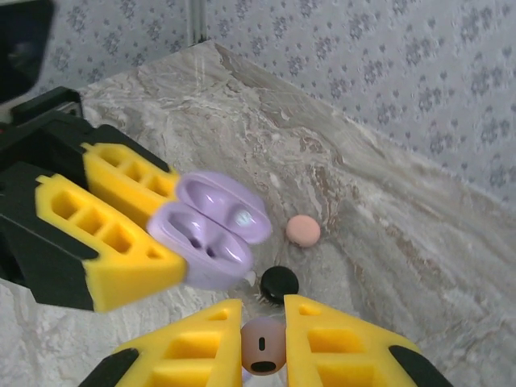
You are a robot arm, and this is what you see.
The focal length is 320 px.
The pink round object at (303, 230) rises 0.8 inches from the table.
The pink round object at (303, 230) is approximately 1.9 inches in width.
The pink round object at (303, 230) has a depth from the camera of 17.7 inches.
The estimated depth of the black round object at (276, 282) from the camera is 15.6 inches.
